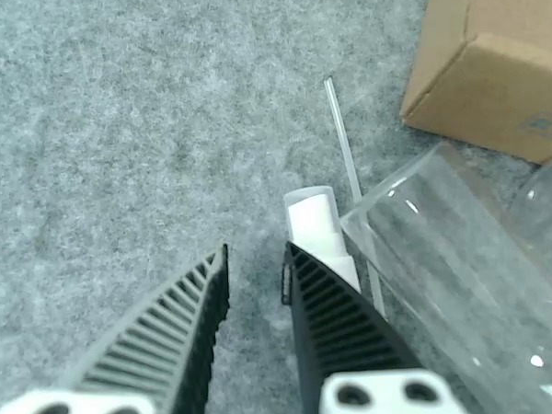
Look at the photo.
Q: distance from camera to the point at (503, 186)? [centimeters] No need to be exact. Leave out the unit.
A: 15
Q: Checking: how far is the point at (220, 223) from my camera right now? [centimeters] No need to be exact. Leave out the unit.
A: 14
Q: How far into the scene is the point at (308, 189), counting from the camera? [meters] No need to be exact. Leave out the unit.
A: 0.14
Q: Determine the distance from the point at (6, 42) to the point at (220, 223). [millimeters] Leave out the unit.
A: 112
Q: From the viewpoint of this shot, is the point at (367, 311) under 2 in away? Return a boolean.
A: false
